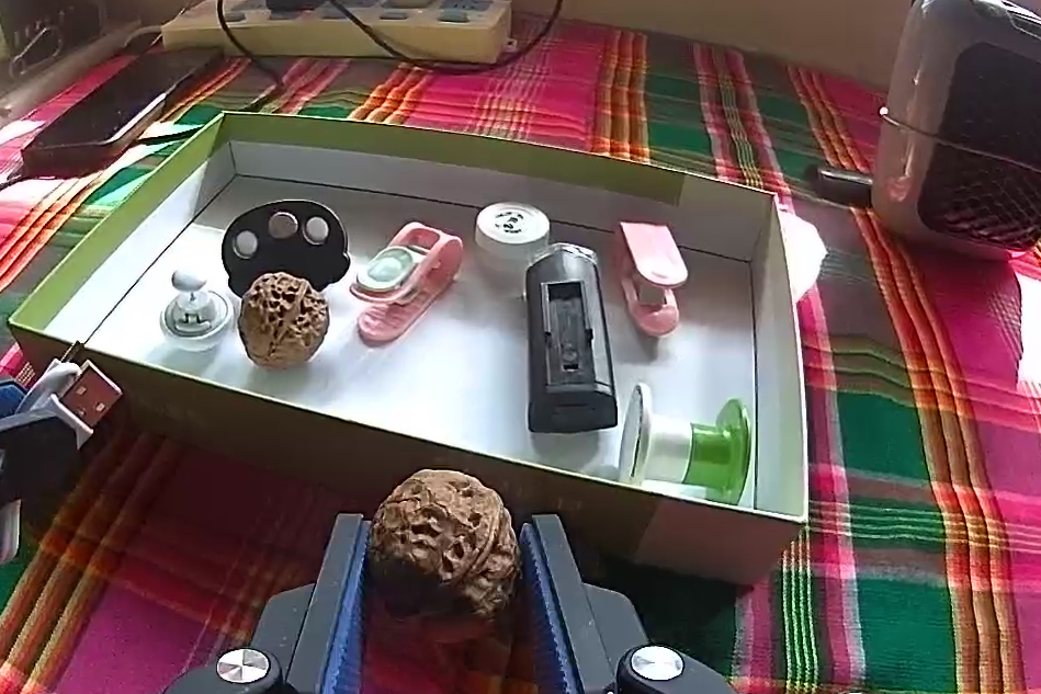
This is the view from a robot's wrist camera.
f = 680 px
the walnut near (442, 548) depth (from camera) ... 103 millimetres.
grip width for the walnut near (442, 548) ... 25 millimetres.
